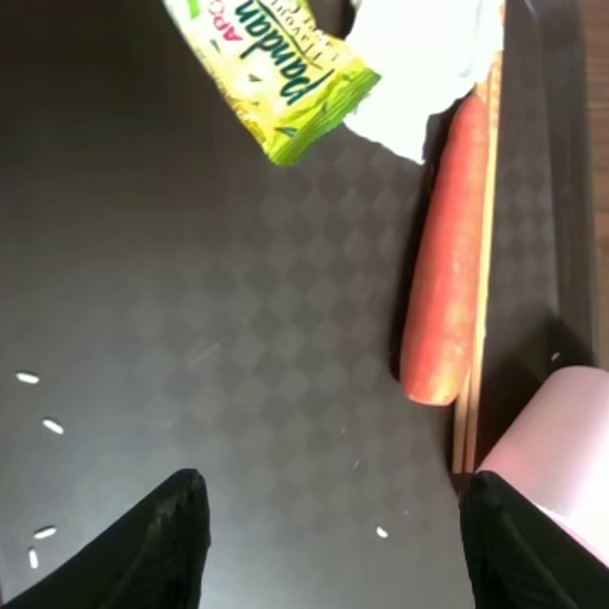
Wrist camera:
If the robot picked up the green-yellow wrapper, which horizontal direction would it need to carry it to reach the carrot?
Right
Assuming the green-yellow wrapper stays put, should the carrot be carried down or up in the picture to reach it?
Up
